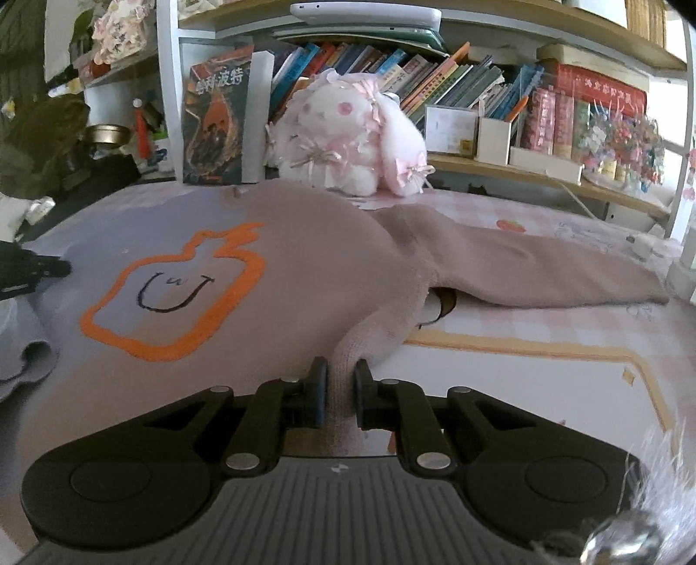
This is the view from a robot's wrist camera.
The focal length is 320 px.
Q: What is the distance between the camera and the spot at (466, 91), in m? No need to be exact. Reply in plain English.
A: Seen from the camera, the spot at (466, 91) lies at a depth of 0.43 m.
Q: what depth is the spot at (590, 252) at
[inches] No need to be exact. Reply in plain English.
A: The depth of the spot at (590, 252) is 10 in.
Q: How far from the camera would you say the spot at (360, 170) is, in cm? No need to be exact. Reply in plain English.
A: Looking through the camera, the spot at (360, 170) is about 39 cm away.
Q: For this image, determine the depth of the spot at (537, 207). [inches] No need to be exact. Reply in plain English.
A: The spot at (537, 207) is at a depth of 16 in.
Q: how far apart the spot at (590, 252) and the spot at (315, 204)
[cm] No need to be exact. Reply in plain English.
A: The distance separating the spot at (590, 252) and the spot at (315, 204) is roughly 29 cm.
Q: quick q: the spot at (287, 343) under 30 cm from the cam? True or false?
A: true
